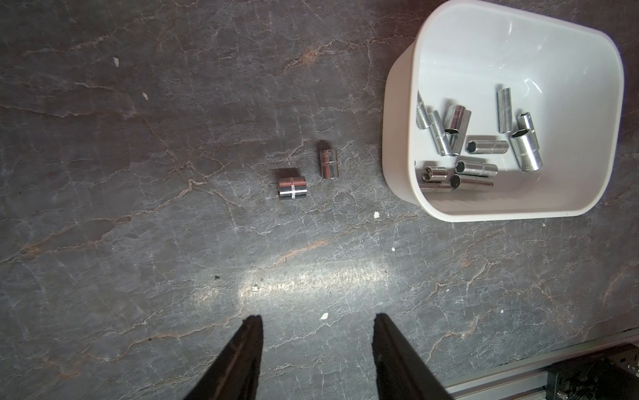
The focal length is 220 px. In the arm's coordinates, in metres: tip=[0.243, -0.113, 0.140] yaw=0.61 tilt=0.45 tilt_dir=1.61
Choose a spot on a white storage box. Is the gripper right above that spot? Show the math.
White storage box: pixel (482, 46)
Spot straight below the gripper: (283, 240)
Error right in the picture ~ 0.198 m
Error up in the picture ~ 0.179 m
Picture right, in the arm's axes = (cos(yaw), sin(yaw)) = (cos(0.61), sin(0.61)) = (0.820, 0.573)
Picture up, in the arm's axes = (-sin(yaw), cos(yaw)) = (-0.573, 0.820)
Move = error right * picture right + error up * picture up = 0.198 * (0.820, 0.573) + 0.179 * (-0.573, 0.820) = (0.060, 0.260) m
New position = tip + move = (0.243, -0.113) + (0.060, 0.260) = (0.303, 0.147) m
Distance to move = sqrt(0.060**2 + 0.260**2) = 0.267 m
Lined up (within 0.02 m)? 0.267 >= 0.02, so no
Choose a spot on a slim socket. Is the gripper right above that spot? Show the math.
Slim socket: pixel (462, 182)
Spot straight below the gripper: (283, 240)
Error right in the picture ~ 0.196 m
Error up in the picture ~ 0.052 m
Picture right, in the arm's axes = (cos(yaw), sin(yaw)) = (cos(0.61), sin(0.61)) = (0.820, 0.573)
Picture up, in the arm's axes = (-sin(yaw), cos(yaw)) = (-0.573, 0.820)
Move = error right * picture right + error up * picture up = 0.196 * (0.820, 0.573) + 0.052 * (-0.573, 0.820) = (0.131, 0.155) m
New position = tip + move = (0.243, -0.113) + (0.131, 0.155) = (0.374, 0.042) m
Distance to move = sqrt(0.131**2 + 0.155**2) = 0.203 m
Lined up (within 0.02 m)? 0.203 >= 0.02, so no
